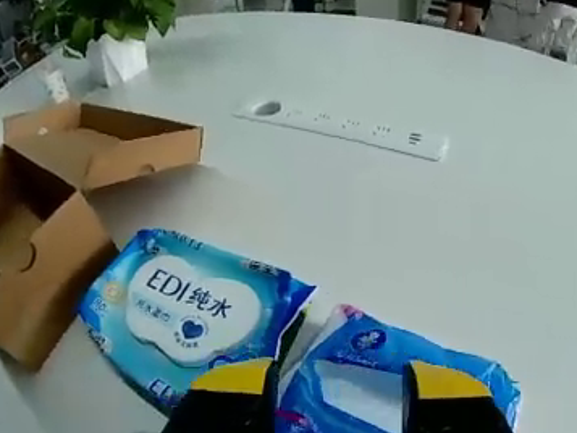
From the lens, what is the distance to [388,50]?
62.3 cm

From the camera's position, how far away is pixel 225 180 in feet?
1.229

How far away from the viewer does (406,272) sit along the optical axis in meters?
0.264

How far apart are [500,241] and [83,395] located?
1.267 feet

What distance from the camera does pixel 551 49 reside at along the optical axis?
5.882ft

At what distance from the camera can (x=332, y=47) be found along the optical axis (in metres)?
0.656

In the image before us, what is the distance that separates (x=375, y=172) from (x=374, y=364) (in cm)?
23.7

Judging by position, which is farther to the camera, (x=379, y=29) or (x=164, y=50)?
(x=164, y=50)

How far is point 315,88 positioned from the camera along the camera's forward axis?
1.687 ft

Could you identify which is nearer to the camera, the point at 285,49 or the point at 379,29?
the point at 285,49

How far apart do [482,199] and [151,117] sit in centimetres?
40.0

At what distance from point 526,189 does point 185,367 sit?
0.366 m

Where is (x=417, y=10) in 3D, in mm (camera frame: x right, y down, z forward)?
(1210, -2041, 2744)

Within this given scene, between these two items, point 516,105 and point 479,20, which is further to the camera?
point 479,20

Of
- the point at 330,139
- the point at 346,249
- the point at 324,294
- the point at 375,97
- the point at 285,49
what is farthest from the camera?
the point at 285,49

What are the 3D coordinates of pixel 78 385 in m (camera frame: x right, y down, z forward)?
(-0.180, 0.139, 0.220)

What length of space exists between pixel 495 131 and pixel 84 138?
0.576 meters

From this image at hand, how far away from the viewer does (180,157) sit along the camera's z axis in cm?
33.4

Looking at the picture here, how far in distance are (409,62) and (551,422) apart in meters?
0.612

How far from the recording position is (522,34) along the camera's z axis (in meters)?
1.874

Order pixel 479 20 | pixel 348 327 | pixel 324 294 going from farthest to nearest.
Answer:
pixel 479 20
pixel 324 294
pixel 348 327

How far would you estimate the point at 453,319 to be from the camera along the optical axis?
0.745 ft

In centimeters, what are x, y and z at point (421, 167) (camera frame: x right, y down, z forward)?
(14.5, -5.4, 35.3)
